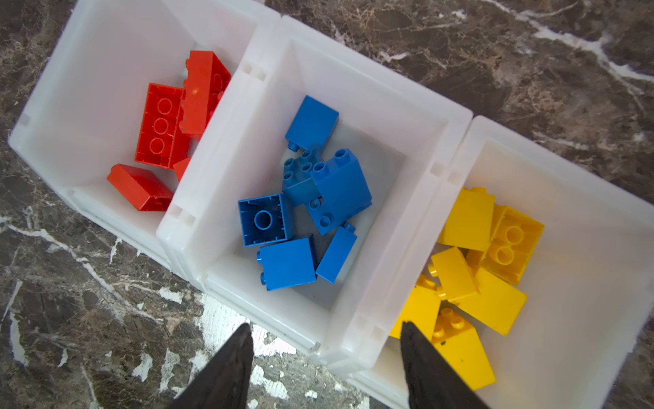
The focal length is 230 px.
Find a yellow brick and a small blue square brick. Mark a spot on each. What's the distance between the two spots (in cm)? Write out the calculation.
Yellow brick: pixel (466, 230), depth ~ 16.5 cm
Small blue square brick: pixel (266, 212), depth ~ 16.5 cm
Difference in the image plane ~ 14.4 cm
Depth difference = 16.5 - 16.5 = 0.0 cm
Distance = sqrt(difference in the image plane**2 + depth difference**2) = sqrt(14.4**2 + 0.0**2) = 14.4 cm
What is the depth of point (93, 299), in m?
0.22
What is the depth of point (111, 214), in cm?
17.3
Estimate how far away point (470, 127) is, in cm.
12.4
